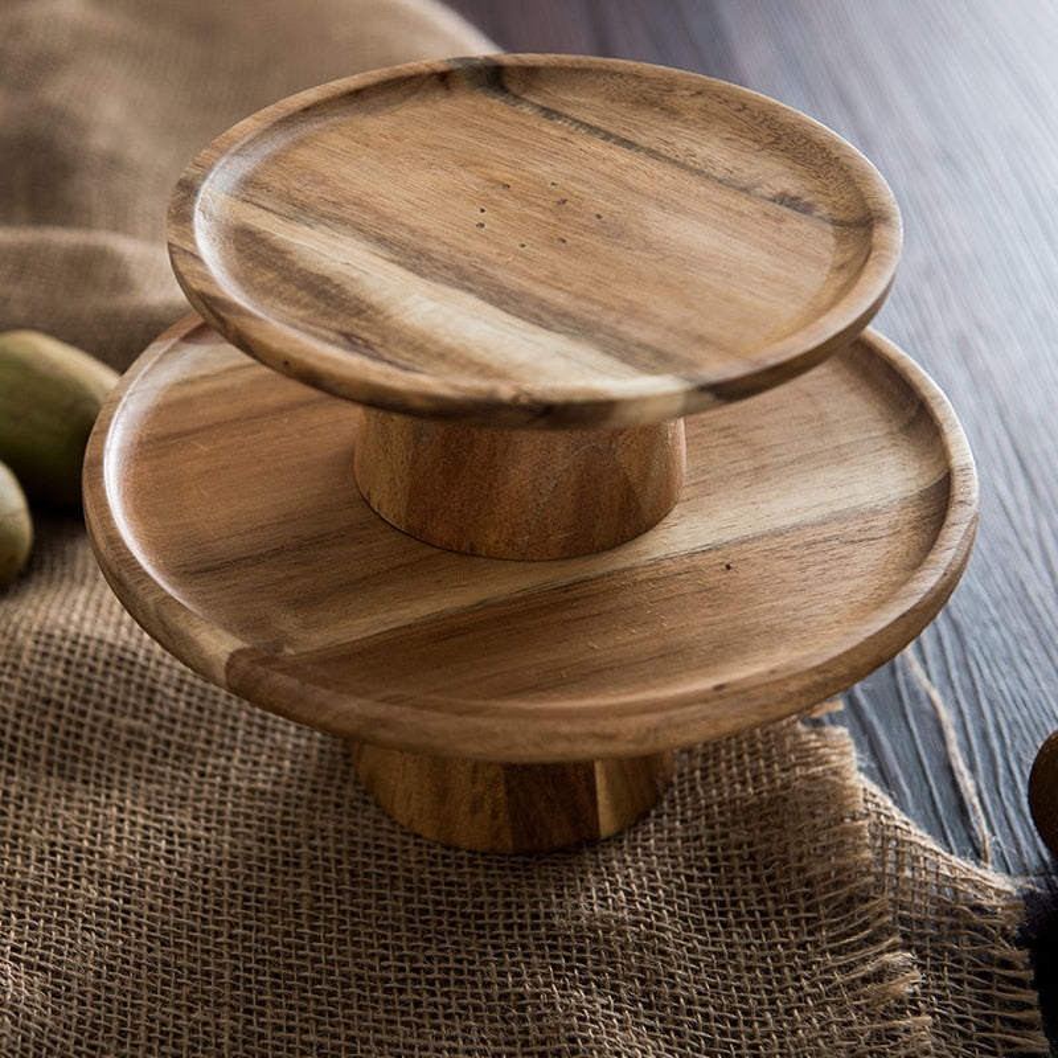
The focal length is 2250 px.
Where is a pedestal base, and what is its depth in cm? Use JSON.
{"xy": [512, 796], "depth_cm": 76.0}
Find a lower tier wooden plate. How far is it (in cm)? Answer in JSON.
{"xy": [508, 635], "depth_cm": 68.7}
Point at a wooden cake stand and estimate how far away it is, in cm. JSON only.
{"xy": [528, 433], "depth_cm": 68.9}
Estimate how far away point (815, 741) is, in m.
0.800
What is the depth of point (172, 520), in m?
0.729
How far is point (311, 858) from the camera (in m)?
0.775
